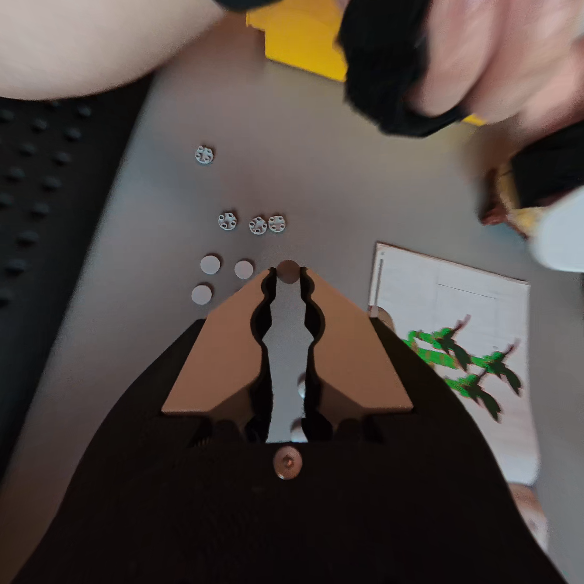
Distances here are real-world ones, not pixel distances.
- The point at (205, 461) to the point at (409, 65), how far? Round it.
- 4 in
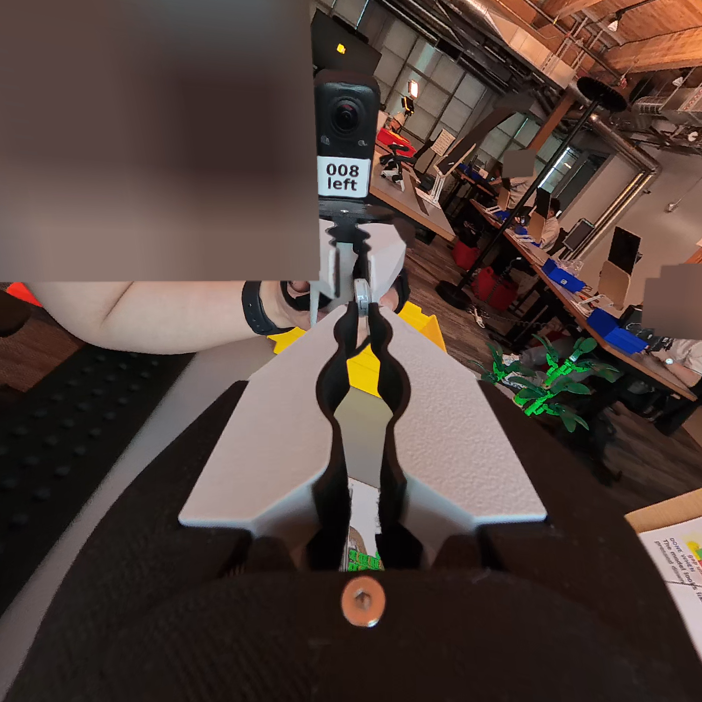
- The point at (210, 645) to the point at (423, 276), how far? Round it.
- 149 in
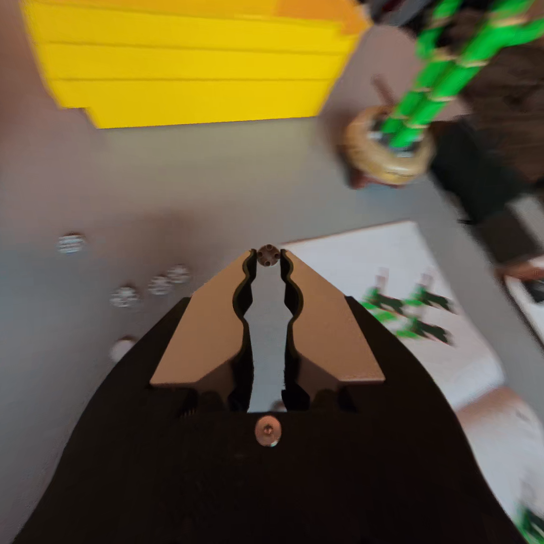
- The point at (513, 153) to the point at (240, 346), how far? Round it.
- 107 in
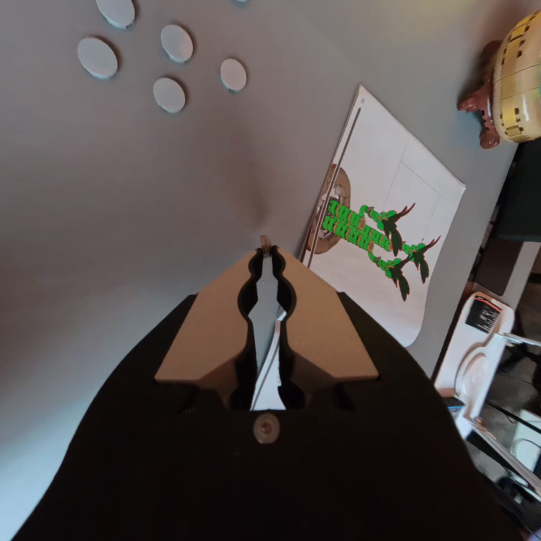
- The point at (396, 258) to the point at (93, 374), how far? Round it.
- 10 in
